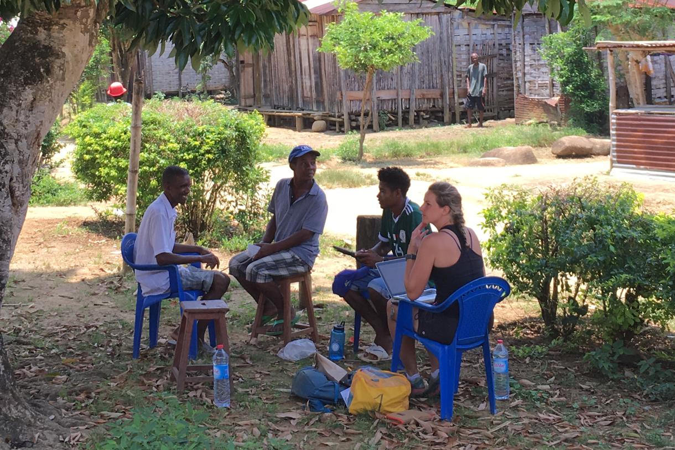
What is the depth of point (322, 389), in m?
4.926
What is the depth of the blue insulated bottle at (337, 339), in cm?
582.8
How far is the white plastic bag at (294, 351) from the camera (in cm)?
594.5
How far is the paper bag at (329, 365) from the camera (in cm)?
512.5
